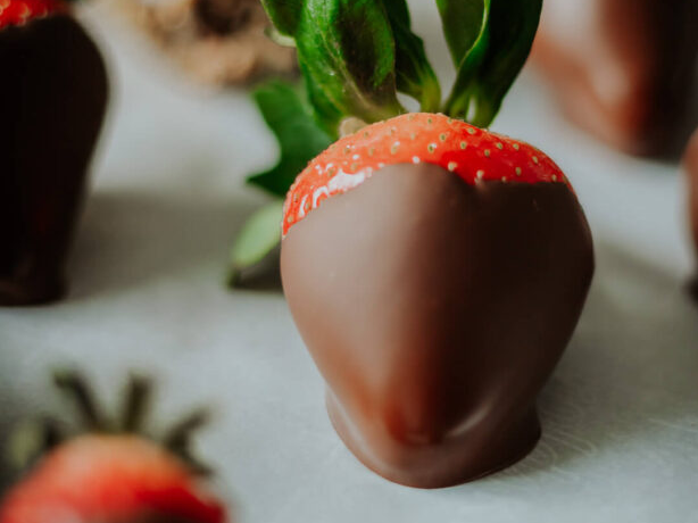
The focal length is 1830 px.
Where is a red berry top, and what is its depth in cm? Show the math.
Location: (416, 149)
Edge pixels: (297, 176), (543, 154)
Size in the image = √((543 - 297)² + (176 - 154)²) = 247 px
True size ≈ 3.1 cm
Depth = focal length × true size / size in the image = 1830 × 3.1 / 247 = 23.0 cm
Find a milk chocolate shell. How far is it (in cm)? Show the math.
Location: (437, 315)
Edge pixels: (404, 483), (463, 180)
Size in the image = √((463 - 404)² + (483 - 180)²) = 309 px
True size ≈ 3.8 cm
Depth = focal length × true size / size in the image = 1830 × 3.8 / 309 = 22.5 cm
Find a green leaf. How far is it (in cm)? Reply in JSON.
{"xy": [503, 17], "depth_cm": 23.1}
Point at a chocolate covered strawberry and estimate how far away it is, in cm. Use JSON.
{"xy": [422, 205], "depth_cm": 22.1}
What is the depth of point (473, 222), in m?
0.22
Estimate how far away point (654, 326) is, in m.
0.27
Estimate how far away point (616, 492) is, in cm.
23.3
